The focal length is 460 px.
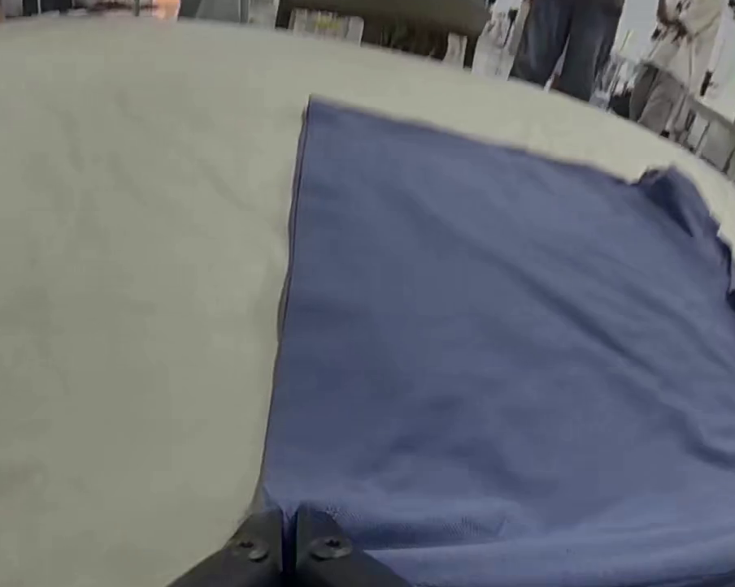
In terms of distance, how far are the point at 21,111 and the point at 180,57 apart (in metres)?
0.28

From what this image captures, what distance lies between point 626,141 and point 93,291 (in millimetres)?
966

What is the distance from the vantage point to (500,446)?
0.590 feet

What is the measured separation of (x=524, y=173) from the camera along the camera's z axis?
0.45 m

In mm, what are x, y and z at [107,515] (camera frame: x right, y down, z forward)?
(-88, 78, 129)

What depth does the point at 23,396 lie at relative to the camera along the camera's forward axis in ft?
0.49

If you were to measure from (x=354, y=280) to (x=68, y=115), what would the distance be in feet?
1.09

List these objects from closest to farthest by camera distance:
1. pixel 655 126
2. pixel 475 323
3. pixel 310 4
pixel 475 323
pixel 310 4
pixel 655 126

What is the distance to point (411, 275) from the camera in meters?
0.27

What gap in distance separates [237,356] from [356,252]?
0.11 m

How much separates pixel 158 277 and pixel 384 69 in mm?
640

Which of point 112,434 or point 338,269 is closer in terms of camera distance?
point 112,434

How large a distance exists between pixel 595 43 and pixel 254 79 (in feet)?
6.00

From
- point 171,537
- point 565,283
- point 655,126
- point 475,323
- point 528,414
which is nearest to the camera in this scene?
point 171,537

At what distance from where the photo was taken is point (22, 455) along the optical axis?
13.1cm

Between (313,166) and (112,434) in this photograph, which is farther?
(313,166)

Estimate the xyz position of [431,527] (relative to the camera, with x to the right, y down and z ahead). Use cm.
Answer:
(2.4, 8.0, 14.5)

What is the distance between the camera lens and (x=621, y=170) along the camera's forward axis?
2.023 ft

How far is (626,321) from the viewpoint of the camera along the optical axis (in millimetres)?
279

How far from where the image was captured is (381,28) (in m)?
1.11

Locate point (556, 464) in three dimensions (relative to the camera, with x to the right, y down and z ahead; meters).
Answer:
(0.083, 0.071, 0.181)

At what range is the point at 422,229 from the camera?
0.32 meters

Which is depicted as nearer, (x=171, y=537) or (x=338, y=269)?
(x=171, y=537)
